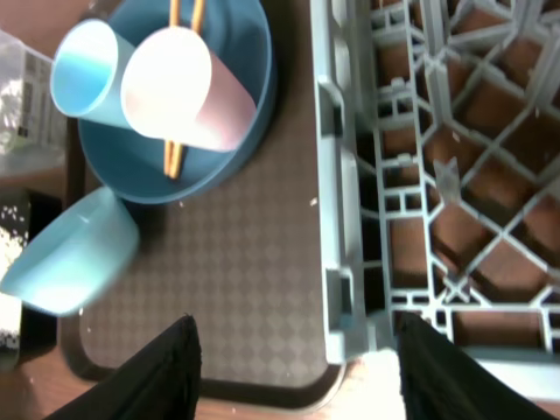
Mirror this picture across its vertical midline: is the pale pink cup seen at 189,105 now left or right of centre?
Right.
If the light blue cup seen at 69,264 were nudged toward the picture's centre line, which way would it travel, left or right?
Right.
In this frame rotated by 180 degrees, is the light blue cup seen at 69,264 to the right or left of the pale pink cup seen at 189,105?
Right.
